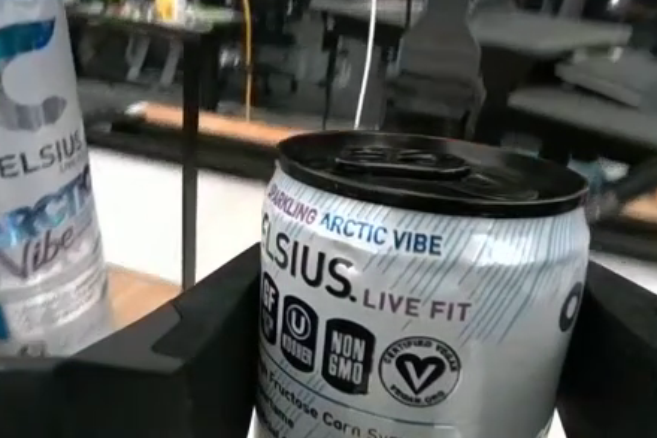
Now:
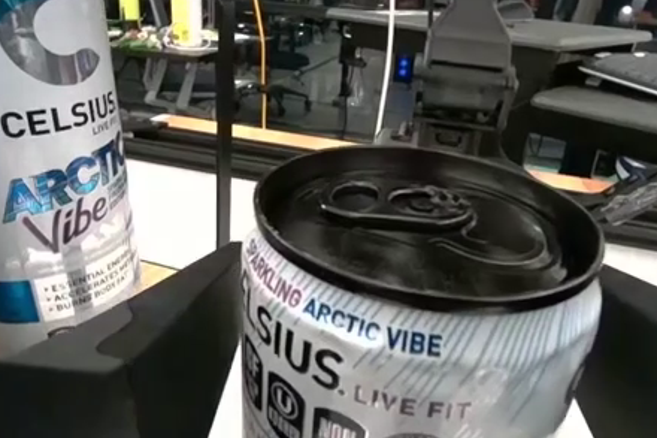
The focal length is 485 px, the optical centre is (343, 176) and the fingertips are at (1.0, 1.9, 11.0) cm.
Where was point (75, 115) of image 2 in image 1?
[43, 157]
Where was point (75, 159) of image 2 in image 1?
[43, 196]
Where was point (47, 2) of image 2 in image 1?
[14, 59]
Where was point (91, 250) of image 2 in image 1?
[59, 275]
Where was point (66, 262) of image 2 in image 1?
[35, 287]
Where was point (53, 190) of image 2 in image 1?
[22, 225]
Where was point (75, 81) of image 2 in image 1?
[43, 126]
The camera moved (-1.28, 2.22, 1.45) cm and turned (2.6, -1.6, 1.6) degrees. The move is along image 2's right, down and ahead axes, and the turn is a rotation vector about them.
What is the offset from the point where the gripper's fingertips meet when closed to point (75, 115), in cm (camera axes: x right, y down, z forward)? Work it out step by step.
Same point in image 1: (43, 157)
Lens distortion: small
Corrected for the turn = (43, 157) rotated by (-2.6, 1.6, -1.6) degrees = (61, 187)
Disparity in y = 187 − 115 = 72 px
Pixels from centre = 187 − 176 = 11 px
Depth = (focal length × move down − pixels from centre × move ahead) ÷ disparity = (485 × 2.22 − 11 × 1.45) ÷ 72 = (1076.7 − 15.95) ÷ 72 = 1060.75 ÷ 72 = 14.7 cm
Right of the camera = (x − centre x) × depth ÷ focal length = (75 − 343) × 14.7 ÷ 485 = -8.1 cm
Down from the camera = (y − centre y) × depth ÷ focal length = (115 − 176) × 14.7 ÷ 485 = -1.8 cm
Offset = (right, down, depth) − fingertips = (-8.1, -1.8, 14.7) − (1.0, 1.9, 11.0) = (-9.1, -3.7, 3.7) cm
Between the fingers? no
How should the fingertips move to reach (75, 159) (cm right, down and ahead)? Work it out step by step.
Same point in image 1: (43, 196)
Lens distortion: small
Corrected for the turn = (43, 196) rotated by (-2.6, 1.6, -1.6) degrees = (61, 226)
Disparity in y = 226 − 159 = 67 px
Pixels from centre = 226 − 176 = 50 px
Depth = (focal length × move down − pixels from centre × move ahead) ÷ disparity = (485 × 2.22 − 50 × 1.45) ÷ 67 = (1076.7 − 72.5) ÷ 67 = 1004.2 ÷ 67 = 15.0 cm
Right of the camera = (x − centre x) × depth ÷ focal length = (75 − 343) × 15.0 ÷ 485 = -8.3 cm
Down from the camera = (y − centre y) × depth ÷ focal length = (159 − 176) × 15.0 ÷ 485 = -0.5 cm
Offset = (right, down, depth) − fingertips = (-8.3, -0.5, 15.0) − (1.0, 1.9, 11.0) = (-9.3, -2.4, 4.0) cm
Between the fingers? no
